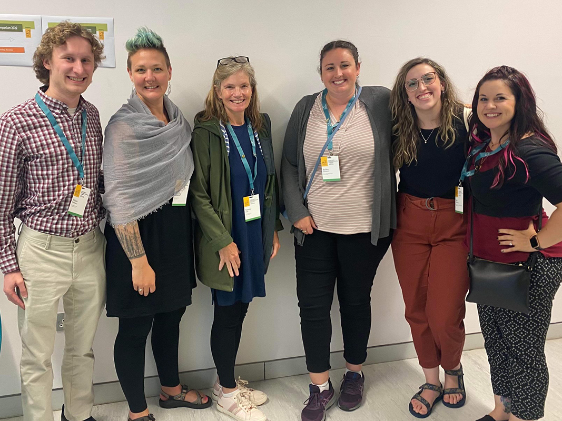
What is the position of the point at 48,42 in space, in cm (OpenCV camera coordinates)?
(-85, -62, 158)

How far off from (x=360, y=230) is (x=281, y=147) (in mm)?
675

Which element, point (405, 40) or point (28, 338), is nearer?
point (28, 338)

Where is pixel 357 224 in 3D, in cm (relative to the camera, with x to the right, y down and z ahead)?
(35, 7, 198)

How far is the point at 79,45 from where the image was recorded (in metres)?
1.60

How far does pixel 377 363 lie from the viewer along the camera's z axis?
267 centimetres

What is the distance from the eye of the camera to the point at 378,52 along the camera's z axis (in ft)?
7.66

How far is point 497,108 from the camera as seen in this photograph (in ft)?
5.44

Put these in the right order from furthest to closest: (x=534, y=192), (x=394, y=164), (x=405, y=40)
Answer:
(x=405, y=40) > (x=394, y=164) > (x=534, y=192)

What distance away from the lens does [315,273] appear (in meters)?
2.09

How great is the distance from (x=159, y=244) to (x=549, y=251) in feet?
5.25

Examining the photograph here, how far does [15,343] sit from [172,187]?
122 cm

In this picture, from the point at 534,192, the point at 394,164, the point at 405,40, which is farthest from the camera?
the point at 405,40

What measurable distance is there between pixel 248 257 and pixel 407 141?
0.90m

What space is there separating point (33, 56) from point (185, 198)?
0.77 meters

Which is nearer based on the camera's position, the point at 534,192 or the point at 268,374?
the point at 534,192

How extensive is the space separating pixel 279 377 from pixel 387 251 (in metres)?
1.00

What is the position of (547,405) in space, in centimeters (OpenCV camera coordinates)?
(141, 104, 225)

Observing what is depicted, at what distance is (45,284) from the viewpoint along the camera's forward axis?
1.67 meters

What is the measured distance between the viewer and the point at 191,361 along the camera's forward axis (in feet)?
7.83

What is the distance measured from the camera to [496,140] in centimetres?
173

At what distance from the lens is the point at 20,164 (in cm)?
159

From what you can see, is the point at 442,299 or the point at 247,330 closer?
the point at 442,299
